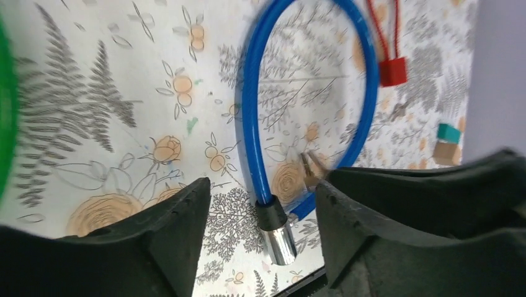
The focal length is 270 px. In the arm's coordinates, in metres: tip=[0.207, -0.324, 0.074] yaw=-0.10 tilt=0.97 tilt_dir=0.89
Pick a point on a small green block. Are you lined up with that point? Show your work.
Small green block: at (450, 133)
Spot straight below the gripper: (209, 169)
Error right in the image ≈ 0.442 m
Error up in the image ≈ 0.017 m
Image right, in the arm's axes = (cos(yaw), sin(yaw)) = (cos(-0.10), sin(-0.10)) = (0.995, -0.100)
Image up, in the arm's axes = (-sin(yaw), cos(yaw)) = (0.100, 0.995)
Move = error right × image right + error up × image up = 0.442 × (0.995, -0.100) + 0.017 × (0.100, 0.995) = (0.441, -0.027) m
Goal = tip + move = (0.207, -0.324) + (0.441, -0.027) = (0.648, -0.351) m
Length of the move = √(0.441² + (-0.027)²) = 0.442 m
Lined up (within 0.02 m)? 0.442 ≥ 0.02, so no
